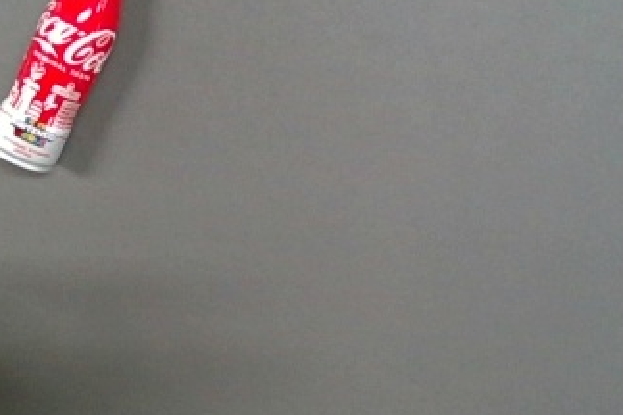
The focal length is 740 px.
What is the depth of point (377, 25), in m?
0.546
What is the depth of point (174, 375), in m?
0.604
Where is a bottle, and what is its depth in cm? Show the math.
Pixel: (77, 27)
Edge pixels: (37, 27), (105, 60)
Apparent span = sqrt((105 - 37)^2 + (60 - 27)^2) = 76 px
True span: about 5.1 cm
Distance from the camera = focal length * true span / apparent span = 740 * 5.1 / 76 = 49.7 cm
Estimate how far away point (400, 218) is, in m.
0.571
